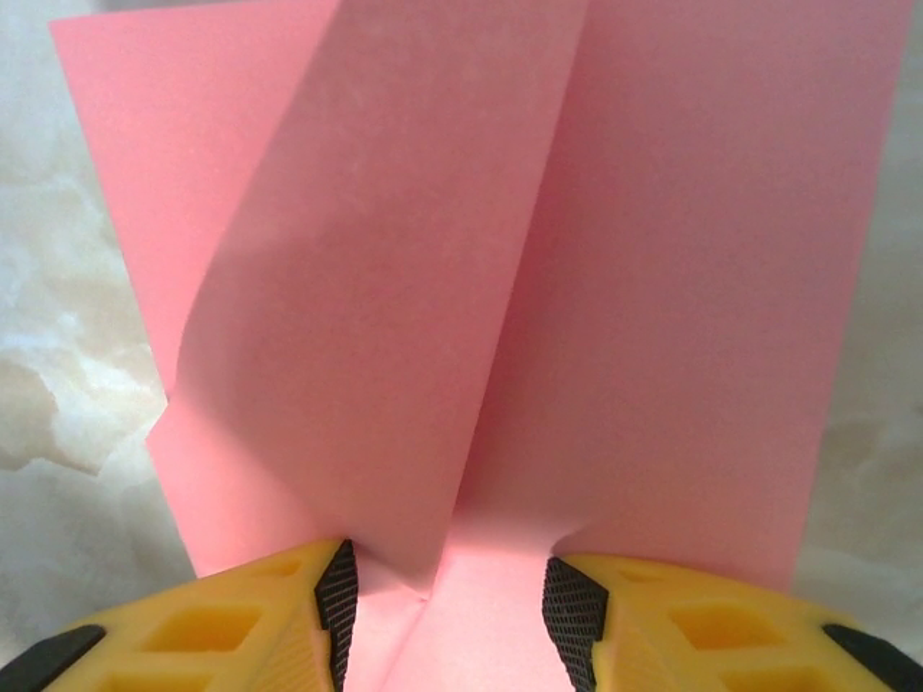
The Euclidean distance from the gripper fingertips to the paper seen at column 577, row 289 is 0.050m.
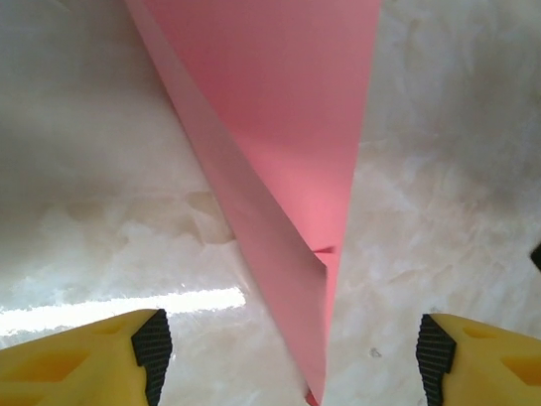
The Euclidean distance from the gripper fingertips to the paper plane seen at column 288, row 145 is 0.077m.
